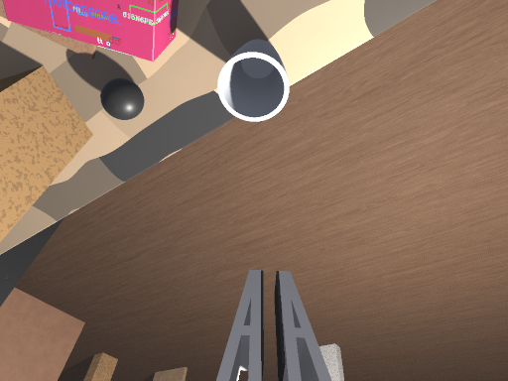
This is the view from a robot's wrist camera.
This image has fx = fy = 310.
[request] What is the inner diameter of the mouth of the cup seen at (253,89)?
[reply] 5 centimetres
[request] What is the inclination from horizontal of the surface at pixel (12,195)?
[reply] 90°
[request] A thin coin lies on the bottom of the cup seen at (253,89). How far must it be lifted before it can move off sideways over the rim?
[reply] 6 centimetres
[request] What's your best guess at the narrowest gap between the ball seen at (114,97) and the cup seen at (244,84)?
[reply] 9 centimetres
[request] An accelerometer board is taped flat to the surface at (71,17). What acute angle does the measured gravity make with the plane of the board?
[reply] 90°
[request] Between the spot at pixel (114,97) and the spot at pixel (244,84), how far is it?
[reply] 12 centimetres
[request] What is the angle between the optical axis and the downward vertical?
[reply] 42°
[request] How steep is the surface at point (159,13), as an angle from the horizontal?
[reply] 89°
